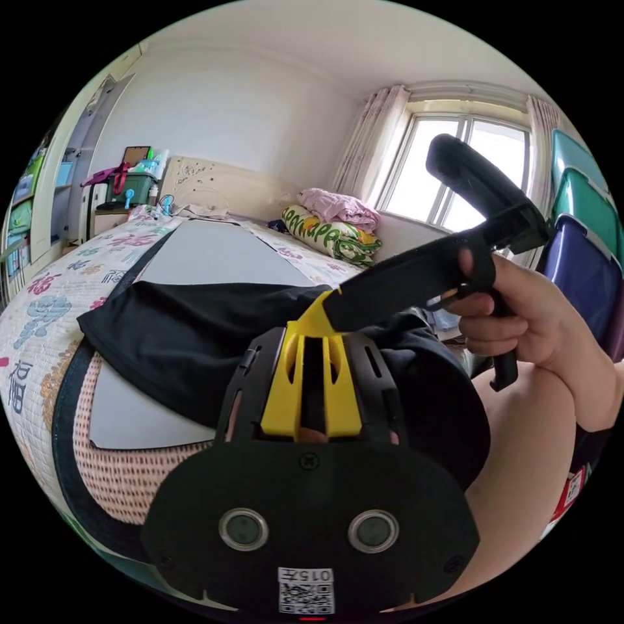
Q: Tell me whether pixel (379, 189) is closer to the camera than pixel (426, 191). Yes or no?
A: no
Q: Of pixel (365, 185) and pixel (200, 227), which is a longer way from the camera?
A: Pixel (365, 185), I'd say.
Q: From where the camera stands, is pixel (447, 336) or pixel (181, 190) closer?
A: Pixel (447, 336).
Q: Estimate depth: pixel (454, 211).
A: That's 122 cm.
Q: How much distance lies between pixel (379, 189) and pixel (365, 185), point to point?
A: About 21 cm.
